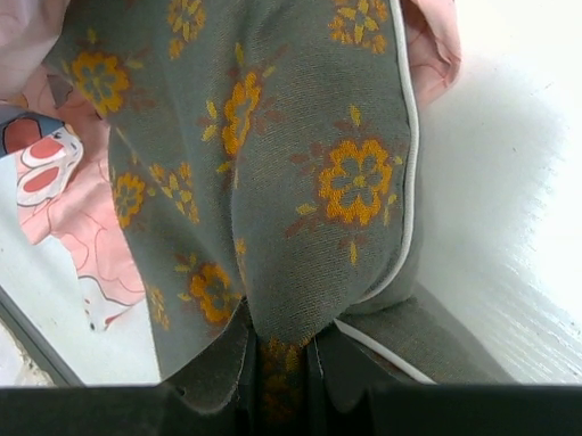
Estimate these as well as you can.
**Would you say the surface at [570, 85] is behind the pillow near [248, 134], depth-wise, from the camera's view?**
Yes

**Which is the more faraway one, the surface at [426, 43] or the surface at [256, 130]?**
The surface at [426, 43]

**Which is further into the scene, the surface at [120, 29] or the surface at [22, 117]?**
The surface at [22, 117]

